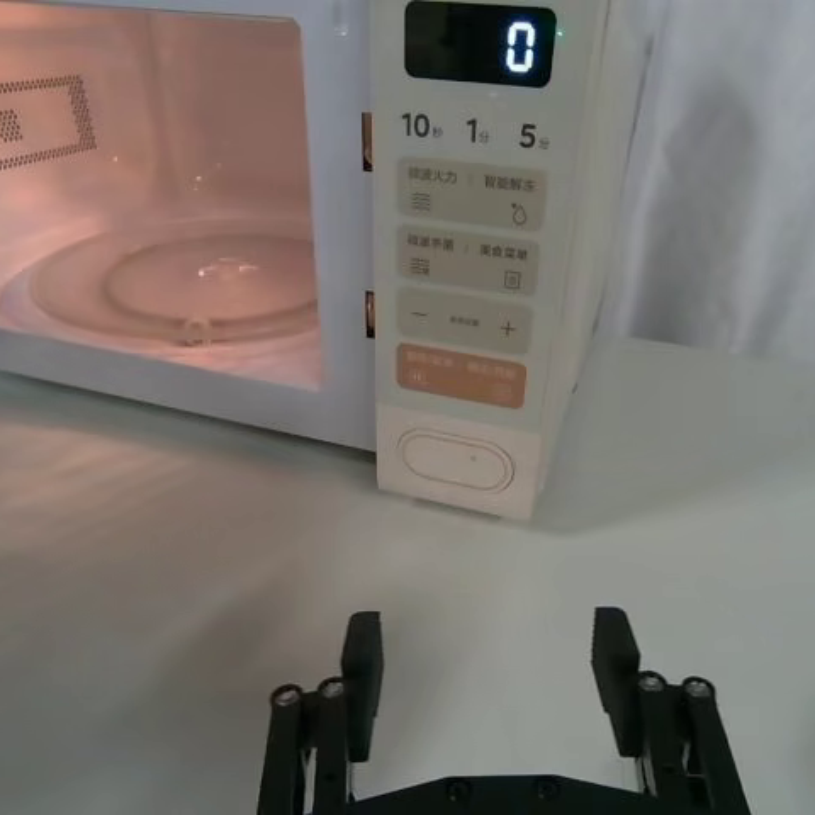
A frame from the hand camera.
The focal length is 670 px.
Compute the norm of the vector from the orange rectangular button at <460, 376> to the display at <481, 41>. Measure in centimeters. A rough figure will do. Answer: 13
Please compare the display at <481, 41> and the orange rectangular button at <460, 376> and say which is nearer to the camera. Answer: display
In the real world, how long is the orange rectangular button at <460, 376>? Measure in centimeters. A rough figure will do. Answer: 6
